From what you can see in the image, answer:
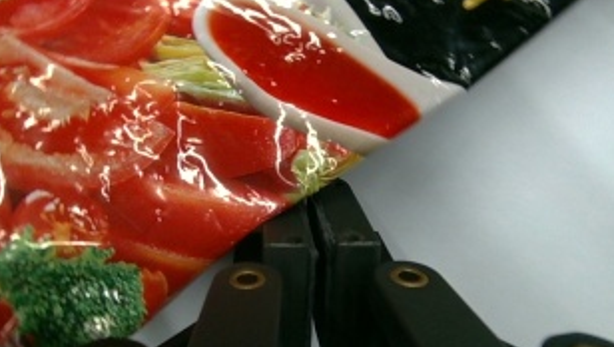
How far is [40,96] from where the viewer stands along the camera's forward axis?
8.7 cm

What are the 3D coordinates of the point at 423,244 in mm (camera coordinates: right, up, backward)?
(36, -22, -138)

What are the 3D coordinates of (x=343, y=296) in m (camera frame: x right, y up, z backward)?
(0.006, -0.022, -0.078)

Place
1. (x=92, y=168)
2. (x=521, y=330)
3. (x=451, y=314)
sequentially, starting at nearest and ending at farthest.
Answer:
(x=451, y=314), (x=92, y=168), (x=521, y=330)

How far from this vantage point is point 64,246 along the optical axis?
0.264 ft

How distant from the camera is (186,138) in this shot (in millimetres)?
88

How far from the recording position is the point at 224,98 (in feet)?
0.30

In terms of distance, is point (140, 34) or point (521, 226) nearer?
point (140, 34)

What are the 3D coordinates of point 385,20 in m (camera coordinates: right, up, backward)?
(0.018, 0.036, -0.104)

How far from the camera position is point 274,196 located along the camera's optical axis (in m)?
0.09

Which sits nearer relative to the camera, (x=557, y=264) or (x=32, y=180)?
(x=32, y=180)

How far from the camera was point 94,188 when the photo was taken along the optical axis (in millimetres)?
84

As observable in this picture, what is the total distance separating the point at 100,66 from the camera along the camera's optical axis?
0.09 metres

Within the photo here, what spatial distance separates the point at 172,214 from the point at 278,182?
0.88 inches

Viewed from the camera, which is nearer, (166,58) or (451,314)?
(451,314)

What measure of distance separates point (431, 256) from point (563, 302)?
39 millimetres

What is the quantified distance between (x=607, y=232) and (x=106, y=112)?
0.475 feet

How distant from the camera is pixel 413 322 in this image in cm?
6.2

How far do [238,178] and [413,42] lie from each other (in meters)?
0.05

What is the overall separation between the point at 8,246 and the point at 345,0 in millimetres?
90

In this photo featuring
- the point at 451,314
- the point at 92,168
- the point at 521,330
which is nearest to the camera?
the point at 451,314

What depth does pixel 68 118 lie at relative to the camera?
8.6 centimetres
